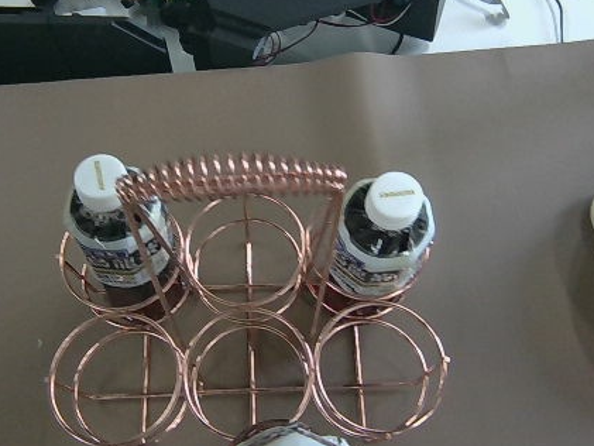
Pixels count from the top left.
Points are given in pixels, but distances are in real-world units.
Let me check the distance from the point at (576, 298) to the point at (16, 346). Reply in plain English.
Roughly 47.6 centimetres.
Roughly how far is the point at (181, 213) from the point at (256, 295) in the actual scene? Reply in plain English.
Just about 10.2 centimetres.
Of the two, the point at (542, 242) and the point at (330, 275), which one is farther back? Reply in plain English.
The point at (542, 242) is further.
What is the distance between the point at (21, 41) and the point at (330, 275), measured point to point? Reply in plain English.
That's roughly 39.7 centimetres.
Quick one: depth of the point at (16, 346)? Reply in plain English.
It's roughly 54.2 centimetres from the lens.
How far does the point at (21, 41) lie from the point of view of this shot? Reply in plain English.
The depth is 62.5 centimetres.
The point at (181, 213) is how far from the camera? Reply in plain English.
Maybe 59.0 centimetres.
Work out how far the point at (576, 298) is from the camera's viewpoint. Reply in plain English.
Its depth is about 57.6 centimetres.
